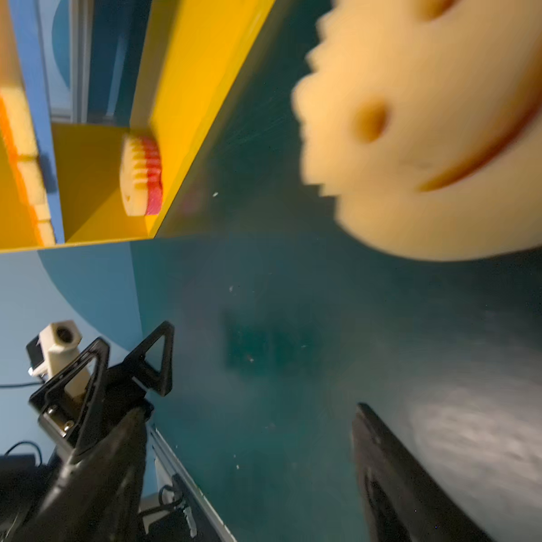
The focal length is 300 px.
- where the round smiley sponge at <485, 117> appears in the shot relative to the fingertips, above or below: Above
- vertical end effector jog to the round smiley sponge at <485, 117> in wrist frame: Up: 8.0cm
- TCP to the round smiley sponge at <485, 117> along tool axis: 2.1cm
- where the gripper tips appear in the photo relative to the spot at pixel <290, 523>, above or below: Above
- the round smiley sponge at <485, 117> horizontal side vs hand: Right
